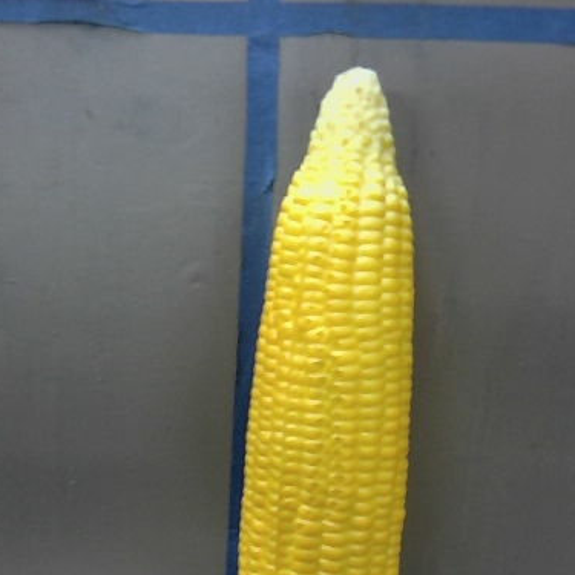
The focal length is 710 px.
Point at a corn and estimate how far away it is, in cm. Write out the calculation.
Location: (331, 388)
Edges: (256, 367), (409, 378)
Size in pixels = √((409 − 256)² + (378 − 367)²) = 153 px
Real size ≈ 4.5 cm
Depth = focal length × real size ÷ size in pixels = 710 × 4.5 ÷ 153 = 20.9 cm
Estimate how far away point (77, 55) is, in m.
0.231
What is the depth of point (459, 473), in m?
0.243
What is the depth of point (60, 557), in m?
0.270
